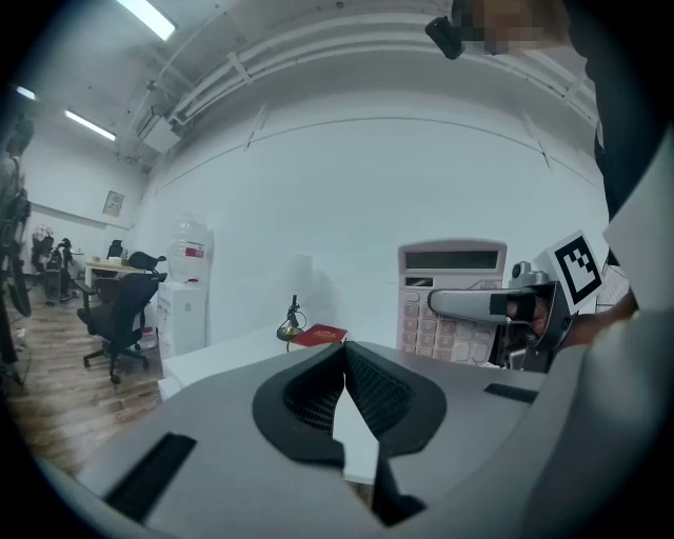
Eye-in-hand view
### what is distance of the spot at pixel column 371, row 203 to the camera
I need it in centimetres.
80.2 cm

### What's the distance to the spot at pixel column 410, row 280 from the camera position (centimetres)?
17.1 cm

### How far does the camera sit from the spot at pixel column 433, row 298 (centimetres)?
14.9 cm

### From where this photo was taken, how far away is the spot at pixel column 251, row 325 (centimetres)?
89.0 cm

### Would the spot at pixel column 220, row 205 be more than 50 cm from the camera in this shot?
yes

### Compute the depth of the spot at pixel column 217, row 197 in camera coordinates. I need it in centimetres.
113.1 cm

